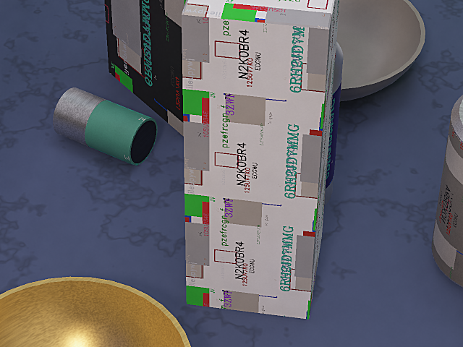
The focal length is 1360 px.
Comparing the battery near (105, 126) and the surface at (228, 144), the more distant object is the battery near (105, 126).
Of the box near (256, 150) and the surface at (352, 82), the camera is farther from the surface at (352, 82).
The distance between the camera and the surface at (239, 326) comes out to 30.9 inches.
Of the surface at (342, 40) and the surface at (287, 311), the camera is closer to the surface at (287, 311).
